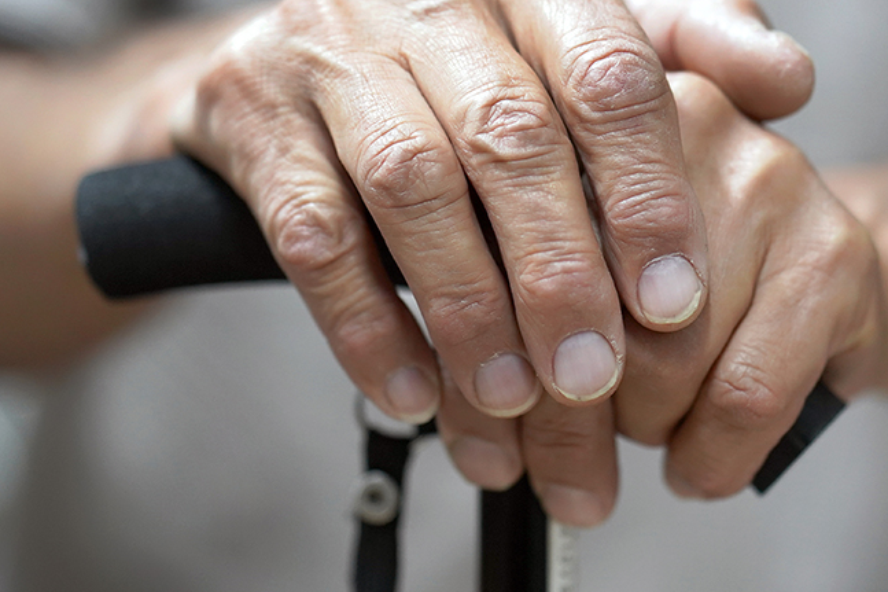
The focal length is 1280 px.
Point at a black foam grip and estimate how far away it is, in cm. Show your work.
Pixel: (229, 249)
Endpoints: (81, 199), (817, 436)
Size in pixels = sqrt((817 - 81)^2 + (436 - 199)^2) = 773 px
Physical size ≈ 14.5 cm
Depth = focal length * physical size / size in pixels = 1280 * 14.5 / 773 = 24.0 cm
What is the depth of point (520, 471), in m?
0.254
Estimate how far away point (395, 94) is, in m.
0.234
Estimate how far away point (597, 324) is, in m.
0.226
